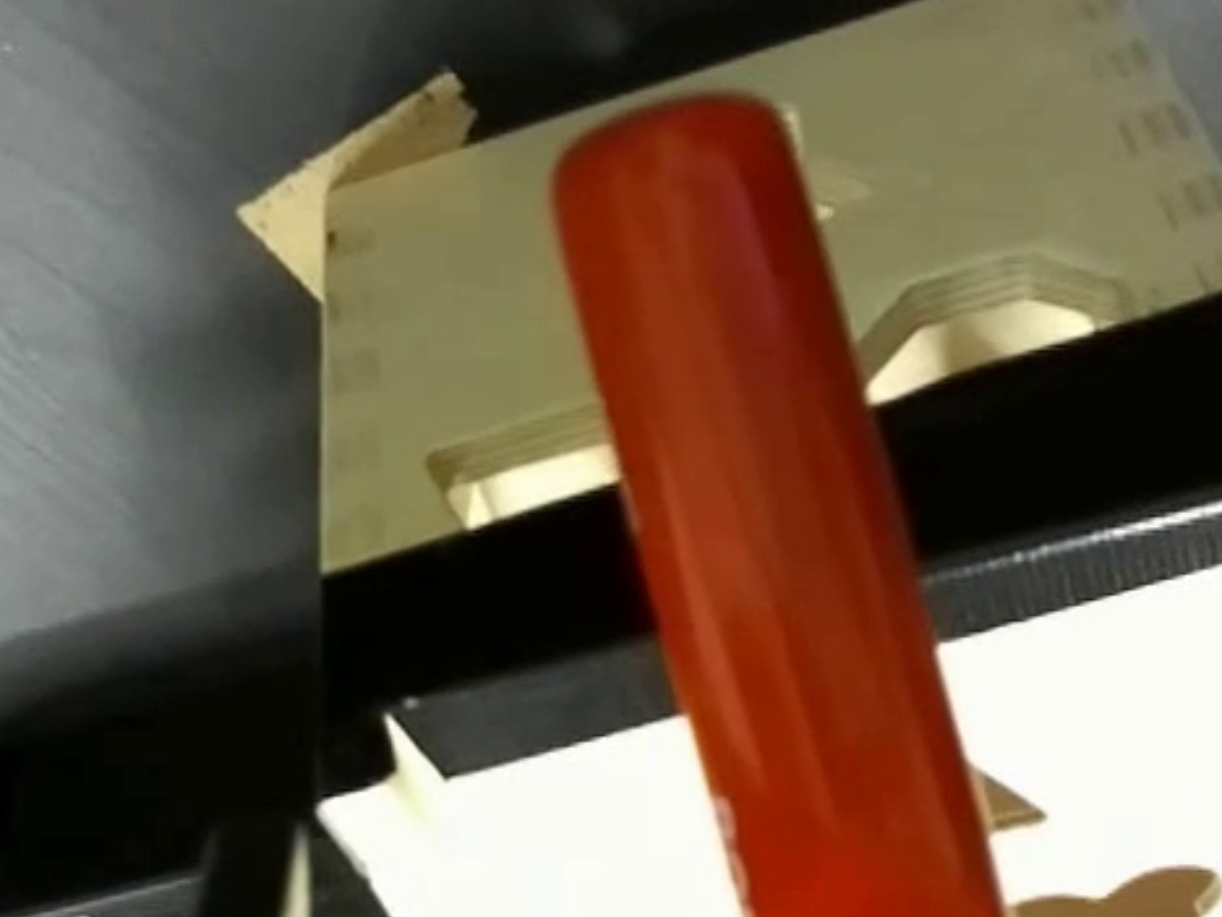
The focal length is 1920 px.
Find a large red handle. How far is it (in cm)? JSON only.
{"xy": [721, 361], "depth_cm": 14.1}
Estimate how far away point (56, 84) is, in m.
0.34
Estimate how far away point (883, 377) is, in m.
0.27
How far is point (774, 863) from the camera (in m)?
0.14
